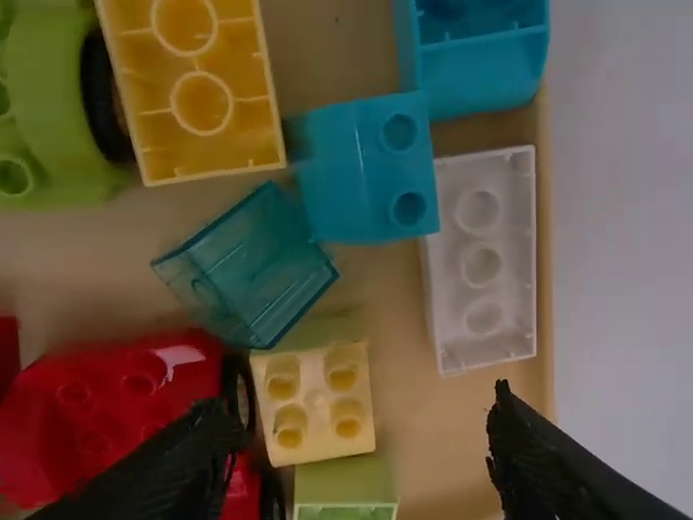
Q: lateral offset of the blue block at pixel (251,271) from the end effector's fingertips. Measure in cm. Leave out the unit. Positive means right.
-2.6
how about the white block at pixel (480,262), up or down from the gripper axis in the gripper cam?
up
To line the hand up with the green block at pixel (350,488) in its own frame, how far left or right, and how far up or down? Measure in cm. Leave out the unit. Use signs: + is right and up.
-0.2, -5.1
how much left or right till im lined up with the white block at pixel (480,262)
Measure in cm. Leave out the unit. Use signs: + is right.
+3.5
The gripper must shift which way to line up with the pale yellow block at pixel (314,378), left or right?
left
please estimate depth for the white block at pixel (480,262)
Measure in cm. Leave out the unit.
12.2
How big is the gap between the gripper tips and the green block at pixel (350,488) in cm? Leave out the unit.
5.5
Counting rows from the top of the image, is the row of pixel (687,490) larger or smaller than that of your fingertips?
larger
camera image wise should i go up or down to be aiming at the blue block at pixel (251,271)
up
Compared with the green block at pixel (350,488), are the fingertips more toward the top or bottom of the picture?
top
